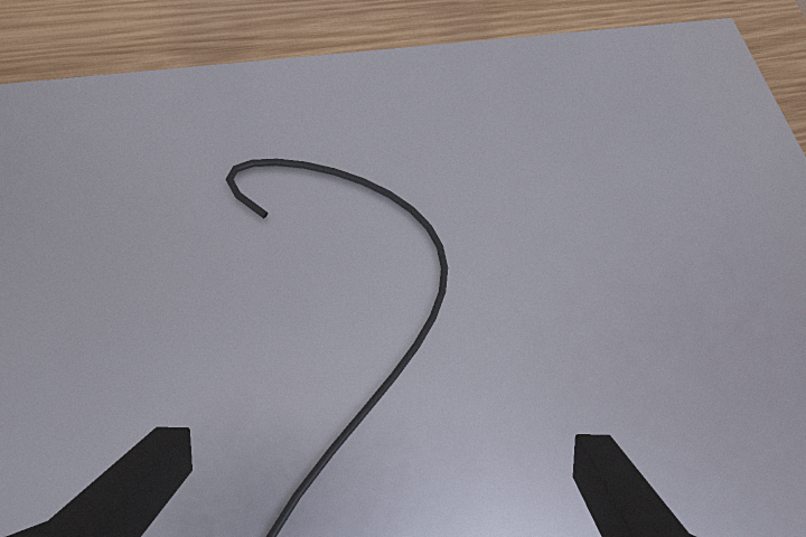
In the camera picture, the vertical way to aim at the spot at pixel x=684, y=62 is up.
Lining up the fingers on the spot at pixel x=543, y=295 means moving them 7.3 centimeters right and 0.7 centimeters up.
Laterally, the spot at pixel x=684, y=62 lies away from the gripper tips by 18.1 centimeters right.
